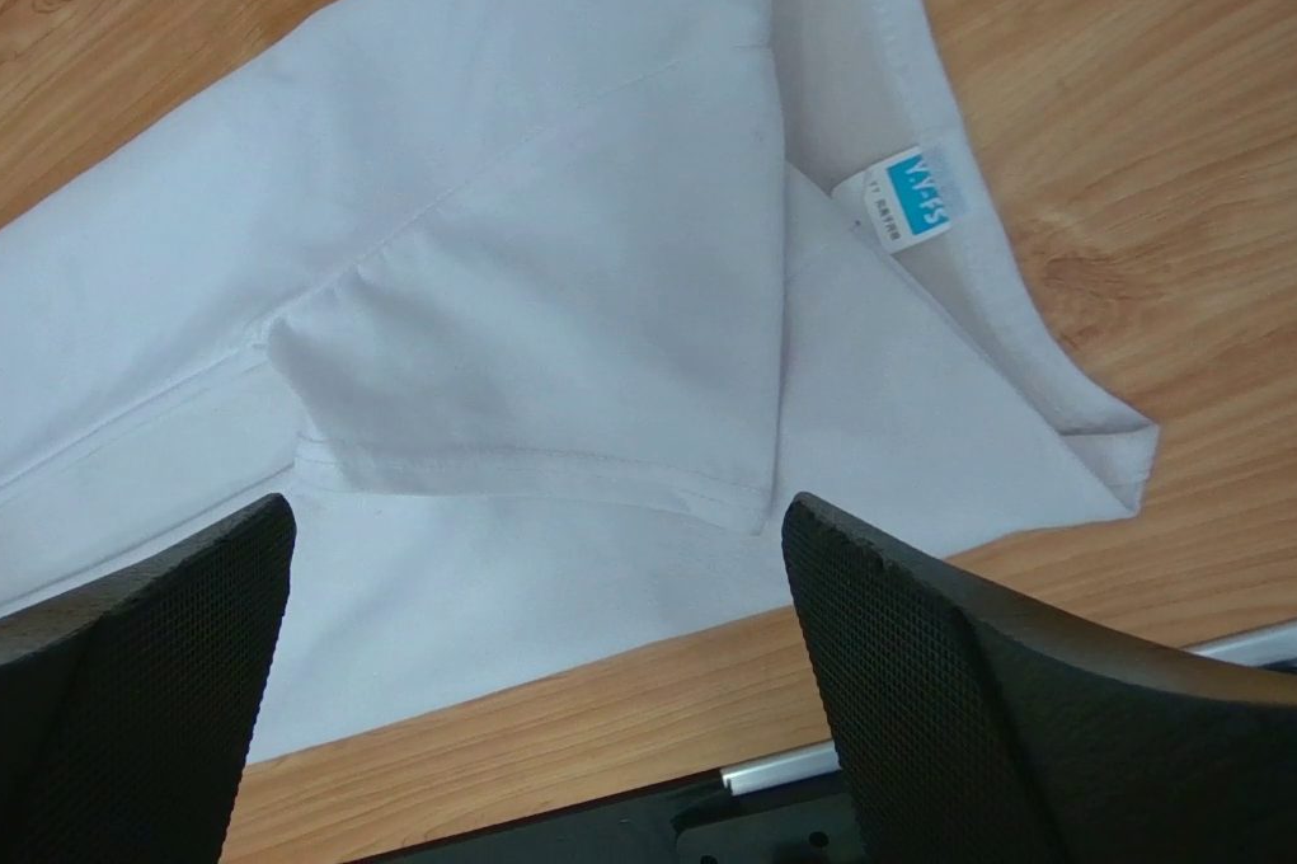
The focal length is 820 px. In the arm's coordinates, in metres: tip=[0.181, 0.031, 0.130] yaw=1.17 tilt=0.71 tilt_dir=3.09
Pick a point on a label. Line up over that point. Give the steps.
Label: at (892, 201)
Spot straight below the gripper: (657, 375)
Offset right in the image ~ 0.067 m
Offset up in the image ~ 0.053 m
Image right, in the arm's axes = (cos(yaw), sin(yaw)) = (cos(1.17), sin(1.17)) = (0.390, 0.921)
Image up, in the arm's axes = (-sin(yaw), cos(yaw)) = (-0.921, 0.390)
Move = offset right * image right + offset up * image up = 0.067 * (0.390, 0.921) + 0.053 * (-0.921, 0.390) = (-0.023, 0.082) m
Goal = tip + move = (0.181, 0.031) + (-0.023, 0.082) = (0.158, 0.113) m
Distance to move = sqrt((-0.023)**2 + 0.082**2) = 0.085 m
Lined up to begin with (within 0.02 m)? 0.085 >= 0.02, so no
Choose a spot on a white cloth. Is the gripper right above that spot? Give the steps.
White cloth: at (395, 300)
Spot straight below the gripper: (657, 375)
Offset right in the image ~ -0.091 m
Offset up in the image ~ 0.023 m
Image right, in the arm's axes = (cos(yaw), sin(yaw)) = (cos(1.17), sin(1.17)) = (0.390, 0.921)
Image up, in the arm's axes = (-sin(yaw), cos(yaw)) = (-0.921, 0.390)
Move = offset right * image right + offset up * image up = -0.091 * (0.390, 0.921) + 0.023 * (-0.921, 0.390) = (-0.057, -0.075) m
Goal = tip + move = (0.181, 0.031) + (-0.057, -0.075) = (0.124, -0.044) m
Distance to move = sqrt((-0.057)**2 + (-0.075)**2) = 0.094 m
Lined up (within 0.02 m)? 0.094 >= 0.02, so no
